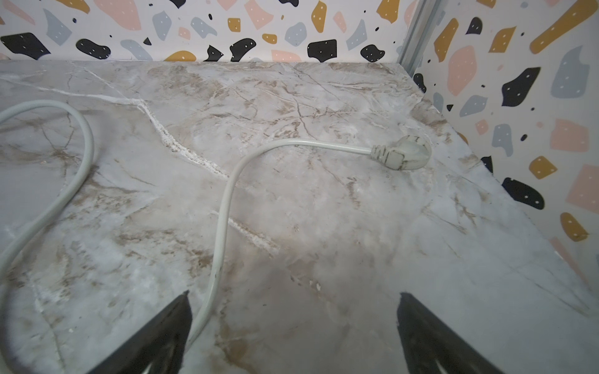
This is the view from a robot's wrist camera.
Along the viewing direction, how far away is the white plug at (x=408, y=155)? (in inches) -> 8 inches
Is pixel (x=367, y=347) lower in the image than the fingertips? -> yes
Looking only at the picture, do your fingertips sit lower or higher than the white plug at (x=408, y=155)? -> lower
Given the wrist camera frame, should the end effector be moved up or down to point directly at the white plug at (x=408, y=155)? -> up
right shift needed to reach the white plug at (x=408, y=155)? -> yes
